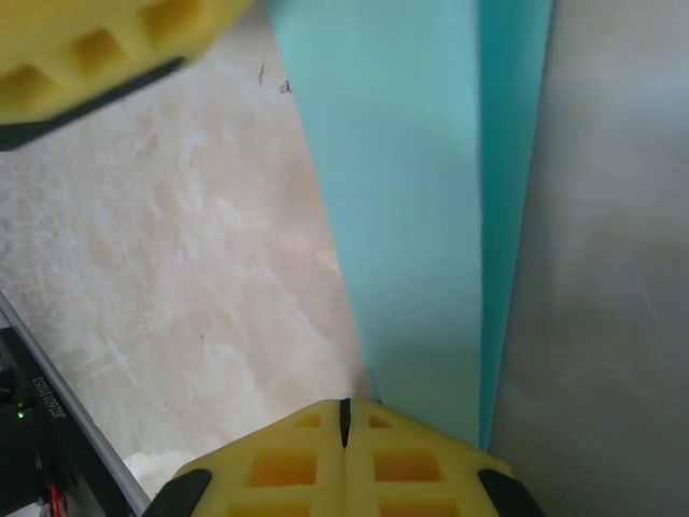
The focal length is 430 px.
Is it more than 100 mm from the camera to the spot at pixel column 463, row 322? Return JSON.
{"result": false}
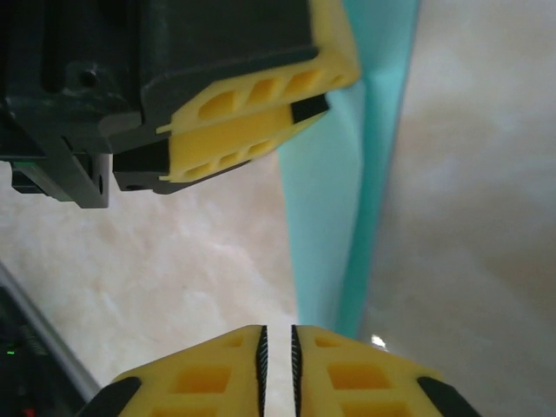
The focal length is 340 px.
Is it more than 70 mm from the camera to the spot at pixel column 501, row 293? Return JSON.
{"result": true}
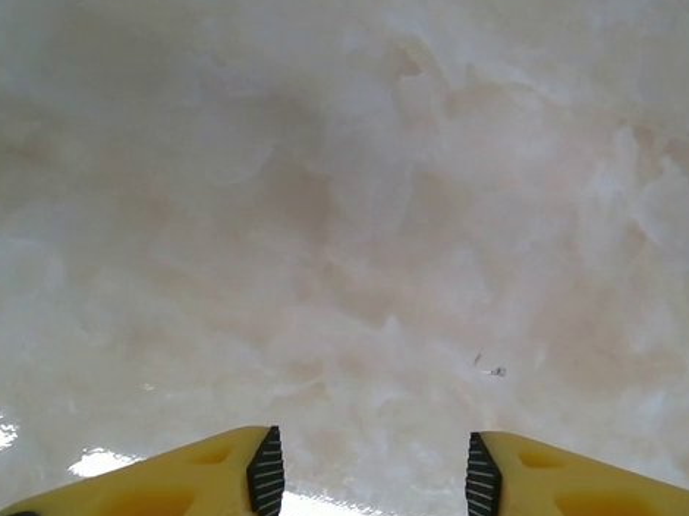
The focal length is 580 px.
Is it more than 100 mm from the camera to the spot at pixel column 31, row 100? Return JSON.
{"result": true}
